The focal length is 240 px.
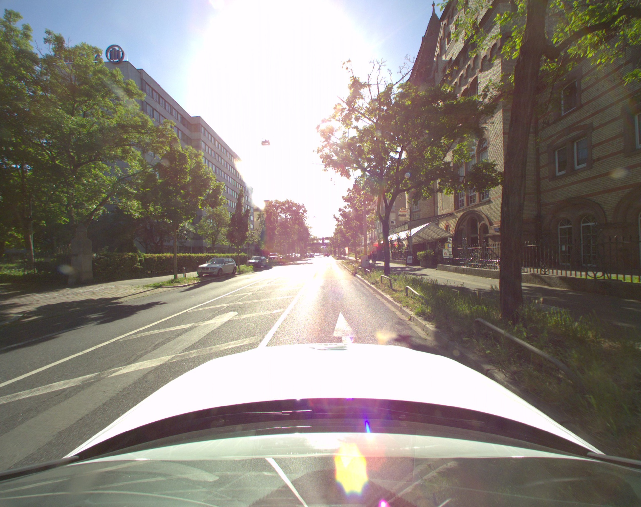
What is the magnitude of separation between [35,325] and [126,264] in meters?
11.1

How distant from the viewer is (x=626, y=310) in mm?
4603

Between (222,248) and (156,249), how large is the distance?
32408 mm

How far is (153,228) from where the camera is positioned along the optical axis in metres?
35.8

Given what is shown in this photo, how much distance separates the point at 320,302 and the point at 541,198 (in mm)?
15509

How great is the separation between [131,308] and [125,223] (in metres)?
34.7

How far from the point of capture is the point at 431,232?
75.0ft

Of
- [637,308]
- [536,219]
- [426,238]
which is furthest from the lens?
[426,238]

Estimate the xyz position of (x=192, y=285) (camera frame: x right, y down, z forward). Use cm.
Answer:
(-764, 191, 1386)

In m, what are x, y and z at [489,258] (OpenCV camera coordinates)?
(8.98, 0.36, 13.07)

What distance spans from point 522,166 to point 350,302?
17.5 feet

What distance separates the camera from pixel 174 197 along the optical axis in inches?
554

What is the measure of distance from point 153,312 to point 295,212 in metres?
46.9

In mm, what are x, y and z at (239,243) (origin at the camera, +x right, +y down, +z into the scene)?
(-8523, -864, 23892)

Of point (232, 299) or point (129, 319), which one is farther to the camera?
point (232, 299)

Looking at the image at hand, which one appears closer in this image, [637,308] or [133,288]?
[637,308]

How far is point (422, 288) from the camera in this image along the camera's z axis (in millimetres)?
7681

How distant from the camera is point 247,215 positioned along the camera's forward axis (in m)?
25.2

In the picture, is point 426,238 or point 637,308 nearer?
point 637,308

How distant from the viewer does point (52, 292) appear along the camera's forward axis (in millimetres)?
10576

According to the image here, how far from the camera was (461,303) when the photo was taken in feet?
16.1

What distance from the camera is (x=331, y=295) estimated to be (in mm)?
8806

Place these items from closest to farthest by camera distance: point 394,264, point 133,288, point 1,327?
point 1,327 → point 133,288 → point 394,264
